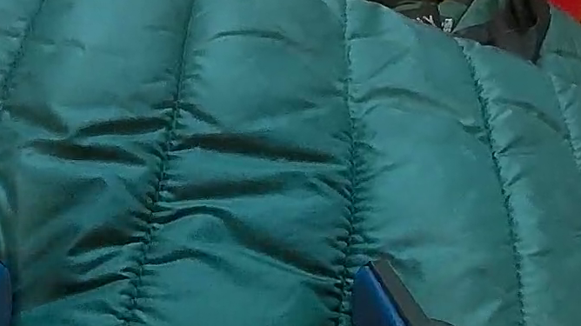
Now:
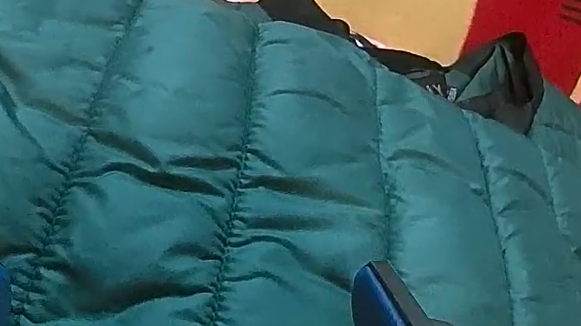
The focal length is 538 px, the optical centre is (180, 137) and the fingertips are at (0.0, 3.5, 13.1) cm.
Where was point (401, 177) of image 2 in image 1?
[373, 121]
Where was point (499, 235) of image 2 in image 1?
[501, 178]
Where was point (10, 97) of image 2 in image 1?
out of view
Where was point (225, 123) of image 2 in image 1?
[152, 78]
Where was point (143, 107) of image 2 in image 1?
[59, 71]
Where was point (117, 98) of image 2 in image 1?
[33, 64]
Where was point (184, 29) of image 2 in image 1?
out of view
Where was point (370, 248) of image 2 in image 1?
[330, 210]
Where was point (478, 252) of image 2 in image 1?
[472, 201]
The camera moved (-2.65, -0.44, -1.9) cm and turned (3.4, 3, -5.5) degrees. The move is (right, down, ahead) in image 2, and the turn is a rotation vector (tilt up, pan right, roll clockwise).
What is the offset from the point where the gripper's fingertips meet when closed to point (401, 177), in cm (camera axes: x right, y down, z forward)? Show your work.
In image 1: (373, 121)
Lens distortion: too large to triangulate
Estimated depth ≈ 16.6 cm
Right of the camera ≈ 7.3 cm
Down from the camera ≈ 1.3 cm
From the fingertips = (right, down, depth) − fingertips = (7.3, 1.3, 16.6) − (0.0, 3.5, 13.1) = (7.3, -2.2, 3.5) cm
Between the fingers? no
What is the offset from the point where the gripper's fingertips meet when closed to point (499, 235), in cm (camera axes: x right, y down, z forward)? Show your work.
In image 1: (501, 178)
Lens distortion: too large to triangulate
Estimated depth ≈ 16.3 cm
Right of the camera ≈ 11.2 cm
Down from the camera ≈ 3.4 cm
From the fingertips = (right, down, depth) − fingertips = (11.2, 3.4, 16.3) − (0.0, 3.5, 13.1) = (11.2, -0.1, 3.2) cm
Between the fingers? no
